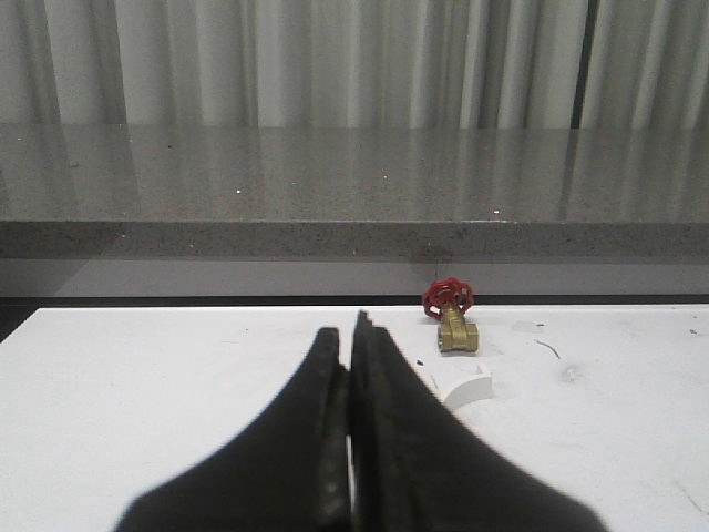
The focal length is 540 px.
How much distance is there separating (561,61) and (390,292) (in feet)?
2.571

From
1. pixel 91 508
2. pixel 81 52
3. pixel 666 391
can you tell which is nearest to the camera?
pixel 91 508

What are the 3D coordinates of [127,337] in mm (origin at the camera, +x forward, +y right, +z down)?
(518, -216, 91)

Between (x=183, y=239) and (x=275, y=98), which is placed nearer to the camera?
(x=183, y=239)

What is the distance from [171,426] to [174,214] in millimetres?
244

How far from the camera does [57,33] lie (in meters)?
1.051

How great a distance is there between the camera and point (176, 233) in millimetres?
557

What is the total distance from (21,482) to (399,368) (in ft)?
1.159

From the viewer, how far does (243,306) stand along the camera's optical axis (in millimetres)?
580

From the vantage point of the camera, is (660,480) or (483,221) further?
(483,221)

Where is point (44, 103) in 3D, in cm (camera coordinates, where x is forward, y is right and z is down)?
(112.5, -63.8, -28.3)

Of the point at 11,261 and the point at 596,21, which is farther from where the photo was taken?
the point at 596,21

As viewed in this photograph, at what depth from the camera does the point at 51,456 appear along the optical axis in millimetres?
369

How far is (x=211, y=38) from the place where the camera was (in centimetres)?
108.6

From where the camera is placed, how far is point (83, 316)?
1.821 ft

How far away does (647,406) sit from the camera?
1.409 feet

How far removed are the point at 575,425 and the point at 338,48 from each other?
907mm

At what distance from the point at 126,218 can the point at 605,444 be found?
18.61 inches

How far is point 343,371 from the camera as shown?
122 mm

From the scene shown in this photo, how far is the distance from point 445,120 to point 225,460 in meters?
1.170

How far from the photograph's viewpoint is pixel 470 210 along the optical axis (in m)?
0.594

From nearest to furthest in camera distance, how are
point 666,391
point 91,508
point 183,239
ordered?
point 91,508
point 666,391
point 183,239

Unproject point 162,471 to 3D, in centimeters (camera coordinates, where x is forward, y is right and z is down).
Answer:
(35.8, -12.6, 15.0)
